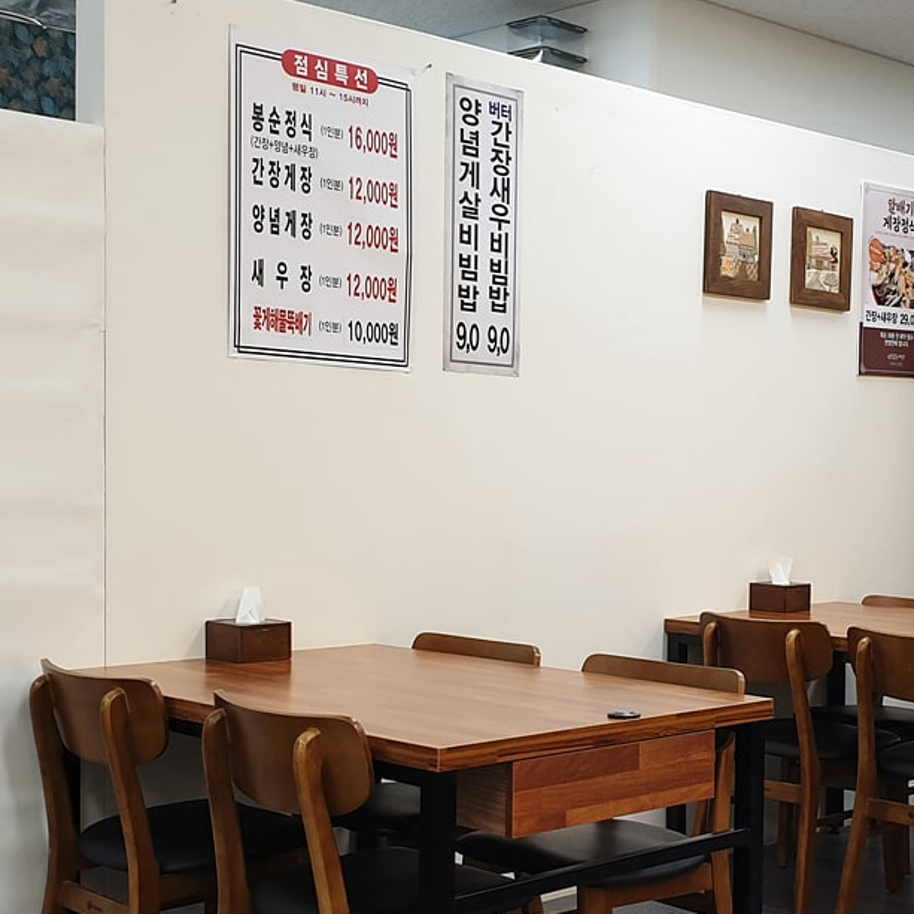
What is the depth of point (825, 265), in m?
4.97
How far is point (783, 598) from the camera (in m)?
4.76
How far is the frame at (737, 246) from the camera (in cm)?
468.9
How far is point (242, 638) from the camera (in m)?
3.43
